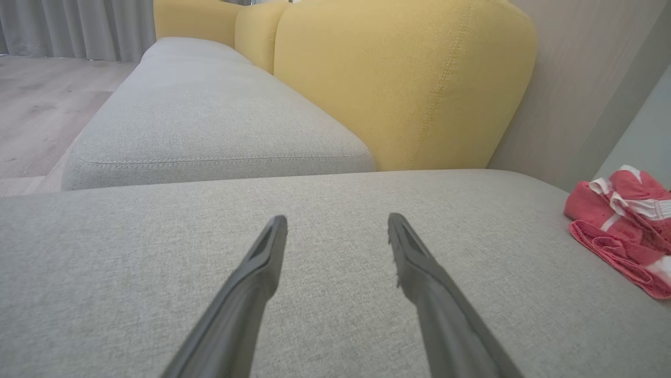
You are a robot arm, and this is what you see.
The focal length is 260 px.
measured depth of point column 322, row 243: 8.2 in
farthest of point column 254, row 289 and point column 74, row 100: Point column 74, row 100
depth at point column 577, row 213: 12.6 in
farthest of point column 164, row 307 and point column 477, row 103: Point column 477, row 103
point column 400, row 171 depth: 16.5 in
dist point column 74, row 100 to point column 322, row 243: 82.3 in
